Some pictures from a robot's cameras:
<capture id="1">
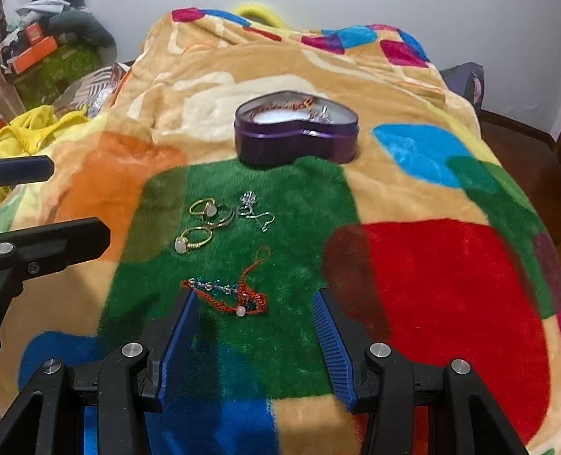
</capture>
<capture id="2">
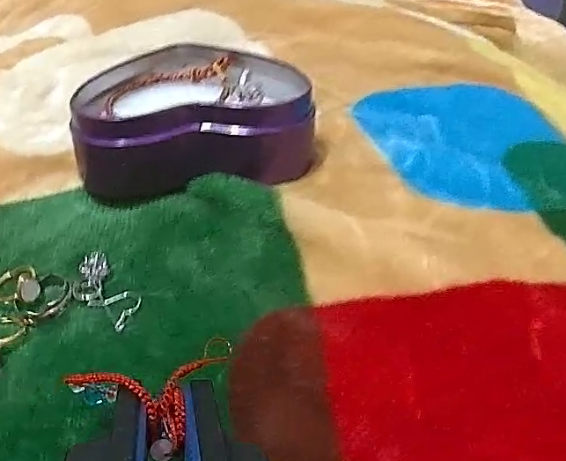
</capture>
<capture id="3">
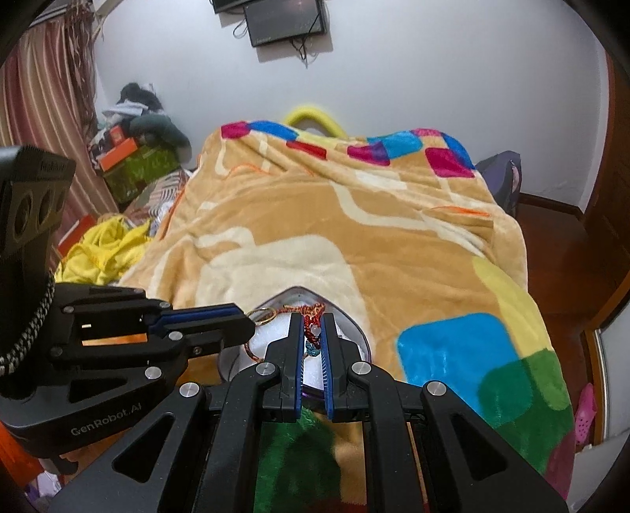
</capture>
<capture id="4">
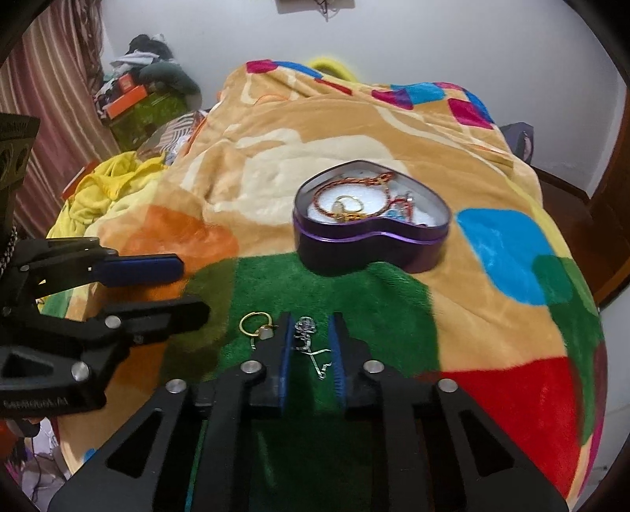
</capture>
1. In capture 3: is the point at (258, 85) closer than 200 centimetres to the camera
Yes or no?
Yes.
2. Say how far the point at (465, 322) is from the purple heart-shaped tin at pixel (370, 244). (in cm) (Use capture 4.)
~6.9 centimetres.
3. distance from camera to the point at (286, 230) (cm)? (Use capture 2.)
~18.5 centimetres.
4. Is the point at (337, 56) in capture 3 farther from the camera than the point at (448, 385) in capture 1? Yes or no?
Yes.
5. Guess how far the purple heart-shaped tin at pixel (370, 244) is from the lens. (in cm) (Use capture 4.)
~13.3 centimetres.
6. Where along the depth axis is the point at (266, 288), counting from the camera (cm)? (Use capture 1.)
~14.4 centimetres.
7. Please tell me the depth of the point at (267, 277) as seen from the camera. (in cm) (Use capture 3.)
~25.0 centimetres.
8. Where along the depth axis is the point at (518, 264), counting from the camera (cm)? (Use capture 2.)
~17.4 centimetres.
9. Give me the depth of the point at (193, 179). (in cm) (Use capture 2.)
~21.2 centimetres.
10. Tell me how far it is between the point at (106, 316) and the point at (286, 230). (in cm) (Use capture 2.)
~6.6 centimetres.
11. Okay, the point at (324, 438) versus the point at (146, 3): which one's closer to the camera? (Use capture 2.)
The point at (324, 438).
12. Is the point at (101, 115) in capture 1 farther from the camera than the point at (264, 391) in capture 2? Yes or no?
Yes.
